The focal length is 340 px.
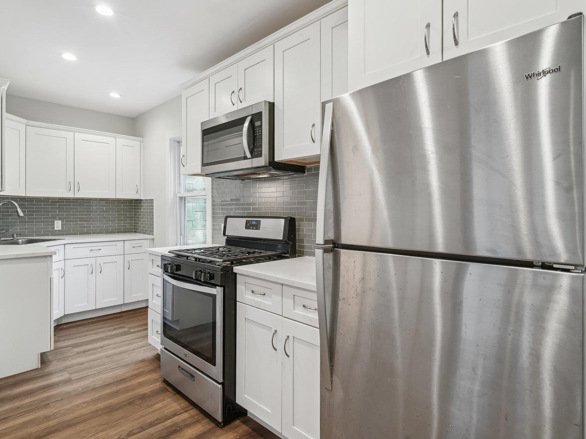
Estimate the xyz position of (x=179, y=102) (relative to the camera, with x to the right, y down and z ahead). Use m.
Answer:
(-1.36, -1.39, 3.92)

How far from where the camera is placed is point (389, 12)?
1415 millimetres

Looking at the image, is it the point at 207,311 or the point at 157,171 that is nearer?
the point at 207,311

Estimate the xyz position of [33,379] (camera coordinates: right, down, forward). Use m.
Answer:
(-2.00, 1.24, 2.50)

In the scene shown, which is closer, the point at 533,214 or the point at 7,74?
the point at 533,214

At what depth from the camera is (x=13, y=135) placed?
136 inches

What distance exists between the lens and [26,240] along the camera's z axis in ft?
11.9

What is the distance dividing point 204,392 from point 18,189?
126 inches

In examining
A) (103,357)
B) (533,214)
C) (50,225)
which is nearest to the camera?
(533,214)

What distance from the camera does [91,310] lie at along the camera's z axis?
3935 millimetres

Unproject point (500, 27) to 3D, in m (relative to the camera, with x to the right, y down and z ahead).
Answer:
(0.69, -0.64, 1.15)

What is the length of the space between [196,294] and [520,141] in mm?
1887

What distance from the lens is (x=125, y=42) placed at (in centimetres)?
267

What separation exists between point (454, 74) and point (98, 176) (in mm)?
4396

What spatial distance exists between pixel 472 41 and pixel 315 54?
3.24 ft

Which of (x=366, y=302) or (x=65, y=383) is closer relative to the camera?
(x=366, y=302)

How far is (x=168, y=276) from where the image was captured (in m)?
2.45

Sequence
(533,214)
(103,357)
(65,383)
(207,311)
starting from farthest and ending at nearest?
(103,357) → (65,383) → (207,311) → (533,214)

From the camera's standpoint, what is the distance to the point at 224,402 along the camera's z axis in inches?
78.3

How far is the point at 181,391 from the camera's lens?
7.55 feet

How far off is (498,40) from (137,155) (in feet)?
14.5

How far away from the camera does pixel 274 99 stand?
7.37 ft

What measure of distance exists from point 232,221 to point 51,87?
2691mm
